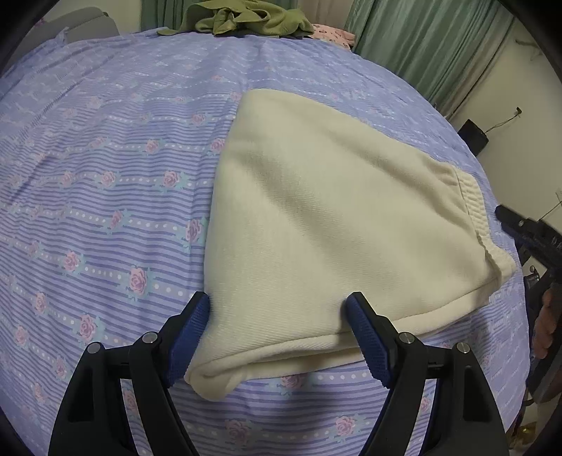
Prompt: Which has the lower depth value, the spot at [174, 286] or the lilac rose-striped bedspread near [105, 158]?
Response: spot at [174, 286]

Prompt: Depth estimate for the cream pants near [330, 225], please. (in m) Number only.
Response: 0.135

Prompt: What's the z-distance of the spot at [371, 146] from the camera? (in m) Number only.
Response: 0.177

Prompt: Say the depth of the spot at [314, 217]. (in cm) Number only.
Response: 13.5

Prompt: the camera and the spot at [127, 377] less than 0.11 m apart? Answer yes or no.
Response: yes

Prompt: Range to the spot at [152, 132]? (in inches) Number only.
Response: 8.0

